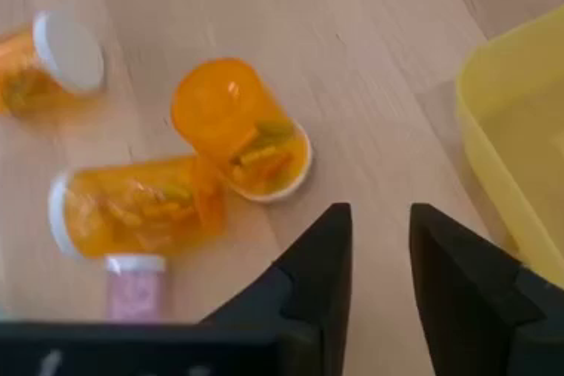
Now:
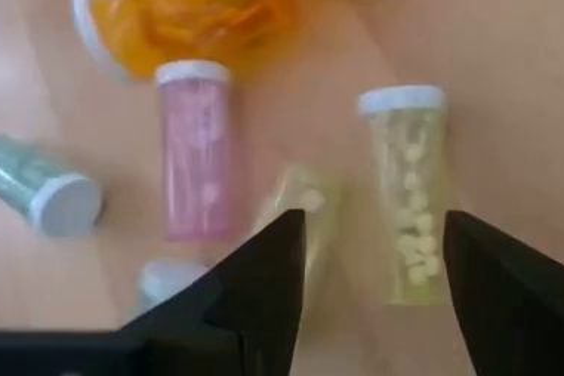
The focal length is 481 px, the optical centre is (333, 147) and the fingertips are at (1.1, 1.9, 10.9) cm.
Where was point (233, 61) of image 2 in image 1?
[169, 251]
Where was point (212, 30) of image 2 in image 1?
[156, 229]
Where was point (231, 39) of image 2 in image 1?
[170, 235]
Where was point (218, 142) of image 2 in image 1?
[148, 315]
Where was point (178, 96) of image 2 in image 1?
[122, 280]
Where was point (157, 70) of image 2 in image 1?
[107, 257]
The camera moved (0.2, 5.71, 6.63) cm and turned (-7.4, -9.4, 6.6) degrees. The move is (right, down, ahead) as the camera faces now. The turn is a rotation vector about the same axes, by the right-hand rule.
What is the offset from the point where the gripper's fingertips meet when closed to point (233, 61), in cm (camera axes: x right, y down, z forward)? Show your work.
Same point in image 1: (169, 251)
Lens distortion: small
Corrected for the turn = (169, 251) rotated by (7.4, 9.4, -6.6) degrees = (264, 197)
Disparity in y = 197 − 61 = 136 px
Pixels from centre = 197 − 147 = 50 px
Depth = (focal length × move down − pixels from centre × move ahead) / disparity = (481 × 5.71 − 50 × 6.63) / 136 = (2746.51 − 331.5) / 136 = 2415.01 / 136 = 17.8 cm
Right of the camera = (x − centre x) × depth / focal length = (233 − 333) × 17.8 / 481 = -3.7 cm
Down from the camera = (y − centre y) × depth / focal length = (61 − 147) × 17.8 / 481 = -3.2 cm
From the fingertips = (right, down, depth) − fingertips = (-3.7, -3.2, 17.8) − (1.1, 1.9, 10.9) = (-4.8, -5.1, 6.9) cm
Is that point where the fingertips would close? no
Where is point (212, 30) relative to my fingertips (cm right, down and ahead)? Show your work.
Same point in image 1: (156, 229)
Lens distortion: small
Corrected for the turn = (156, 229) rotated by (7.4, 9.4, -6.6) degrees = (249, 178)
Disparity in y = 178 − 30 = 148 px
Pixels from centre = 178 − 147 = 31 px
Depth = (focal length × move down − pixels from centre × move ahead) / disparity = (481 × 5.71 − 31 × 6.63) / 148 = (2746.51 − 205.53) / 148 = 2540.98 / 148 = 17.2 cm
Right of the camera = (x − centre x) × depth / focal length = (212 − 333) × 17.2 / 481 = -4.3 cm
Down from the camera = (y − centre y) × depth / focal length = (30 − 147) × 17.2 / 481 = -4.2 cm
From the fingertips = (right, down, depth) − fingertips = (-4.3, -4.2, 17.2) − (1.1, 1.9, 10.9) = (-5.4, -6.1, 6.3) cm
Is that point where the fingertips would close? no
